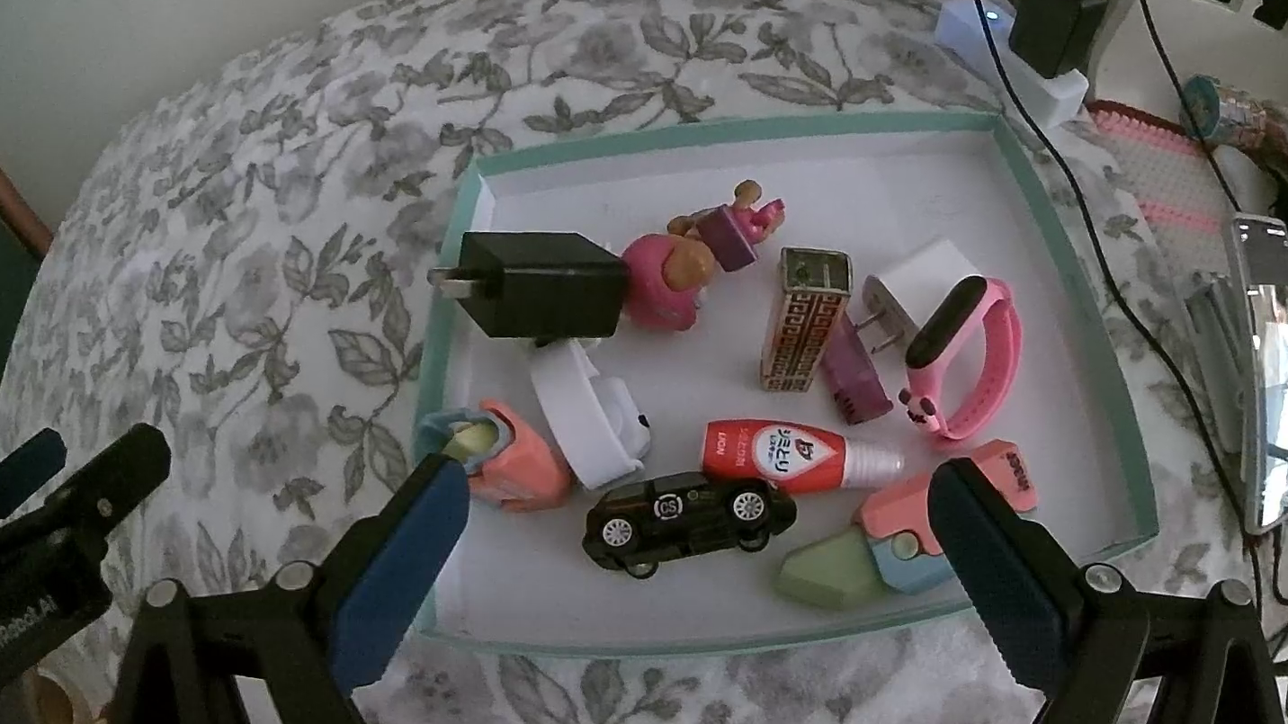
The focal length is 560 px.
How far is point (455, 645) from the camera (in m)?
0.18
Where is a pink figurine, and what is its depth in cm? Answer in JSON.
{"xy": [671, 269], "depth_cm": 21.3}
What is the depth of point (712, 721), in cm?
15.9
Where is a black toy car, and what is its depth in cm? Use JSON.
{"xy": [640, 525], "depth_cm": 17.2}
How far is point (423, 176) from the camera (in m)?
0.31
